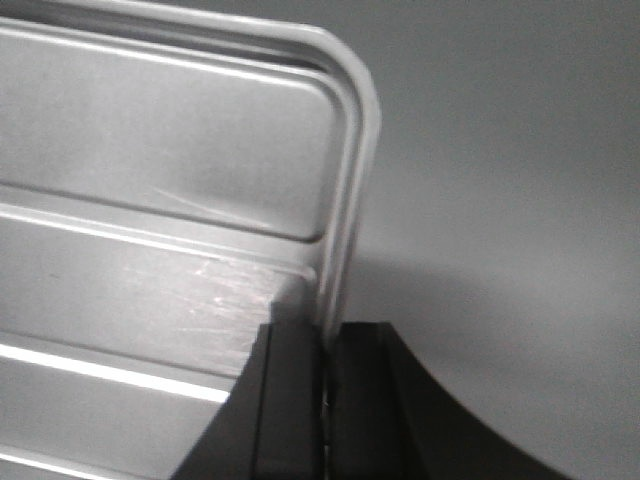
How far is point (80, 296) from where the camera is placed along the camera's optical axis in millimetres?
126

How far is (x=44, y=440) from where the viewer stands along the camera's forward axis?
5.72 inches

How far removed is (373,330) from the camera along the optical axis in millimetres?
105

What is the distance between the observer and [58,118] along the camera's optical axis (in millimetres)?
114

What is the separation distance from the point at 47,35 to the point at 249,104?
1.86 inches

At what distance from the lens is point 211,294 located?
0.12 m

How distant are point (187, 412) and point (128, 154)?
7.0cm

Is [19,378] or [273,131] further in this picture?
[19,378]

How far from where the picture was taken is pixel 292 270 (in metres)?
0.11

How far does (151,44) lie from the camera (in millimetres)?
105

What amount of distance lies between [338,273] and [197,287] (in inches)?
1.42

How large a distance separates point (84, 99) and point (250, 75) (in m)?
0.04

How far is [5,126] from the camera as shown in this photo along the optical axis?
12.0cm

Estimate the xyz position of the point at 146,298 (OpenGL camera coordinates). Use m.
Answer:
(-0.043, -0.019, -0.124)

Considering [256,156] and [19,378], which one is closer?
[256,156]

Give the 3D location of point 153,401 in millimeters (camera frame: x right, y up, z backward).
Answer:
(-44, -48, -133)

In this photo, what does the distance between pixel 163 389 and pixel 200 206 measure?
5.3 centimetres

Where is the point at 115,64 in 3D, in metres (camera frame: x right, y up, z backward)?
(-0.044, 0.034, -0.108)

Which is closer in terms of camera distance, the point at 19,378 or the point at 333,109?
the point at 333,109

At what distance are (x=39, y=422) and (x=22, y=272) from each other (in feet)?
0.16

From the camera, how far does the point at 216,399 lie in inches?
5.18
